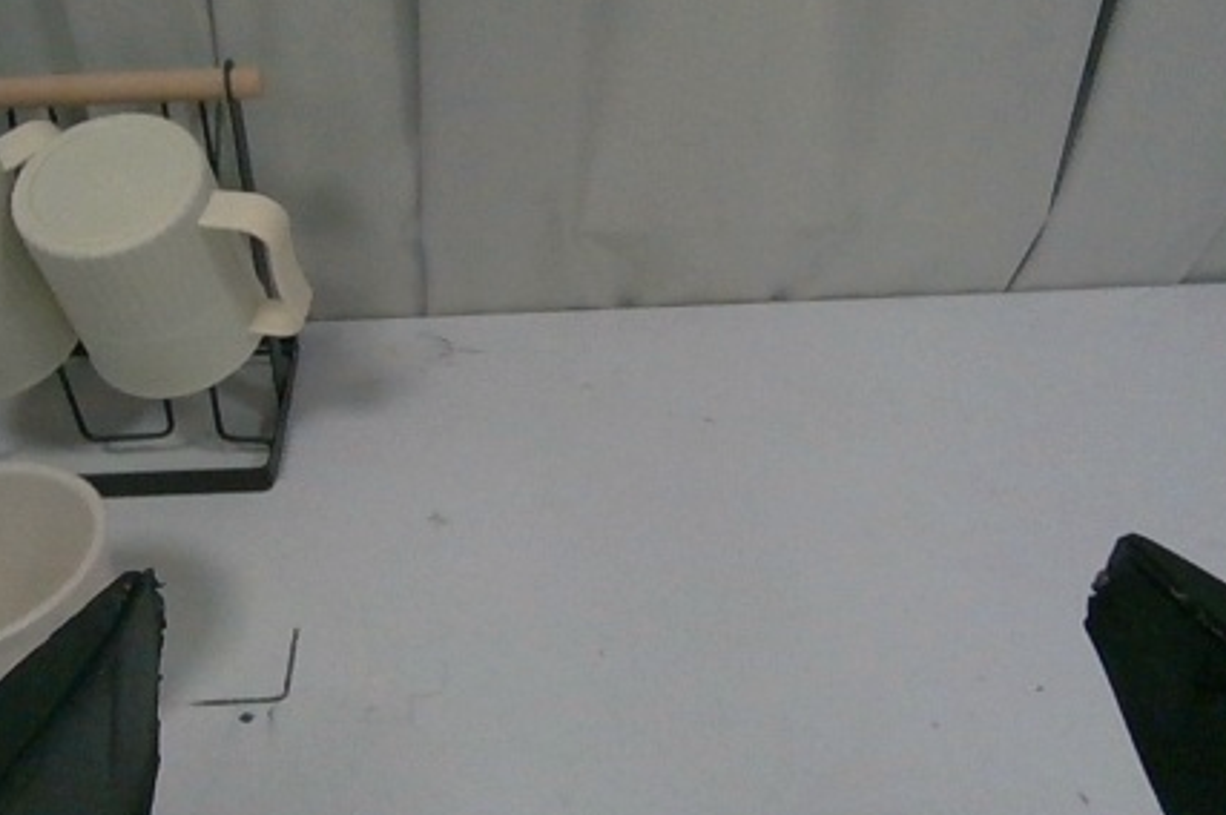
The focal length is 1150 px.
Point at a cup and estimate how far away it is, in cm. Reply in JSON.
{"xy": [133, 236], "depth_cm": 41.9}
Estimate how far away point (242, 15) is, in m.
0.518
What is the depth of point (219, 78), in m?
0.487
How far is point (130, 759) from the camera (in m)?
0.091
